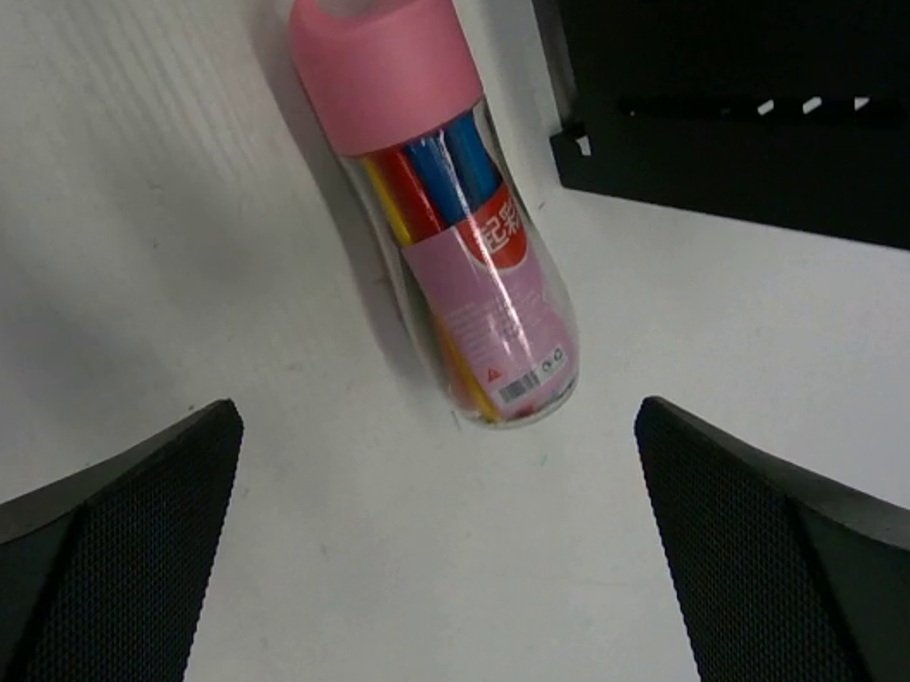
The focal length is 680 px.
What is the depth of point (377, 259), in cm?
21.3
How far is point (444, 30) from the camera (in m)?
0.159
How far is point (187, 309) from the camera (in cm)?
18.5
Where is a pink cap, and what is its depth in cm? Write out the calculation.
Location: (385, 71)
Endpoints: (302, 81), (456, 15)
Size in pixels = √((456 − 302)² + (81 − 15)²) = 168 px
Physical size ≈ 4.0 cm
Distance from the camera = focal length × physical size ÷ size in pixels = 680 × 4.0 ÷ 168 = 16.2 cm
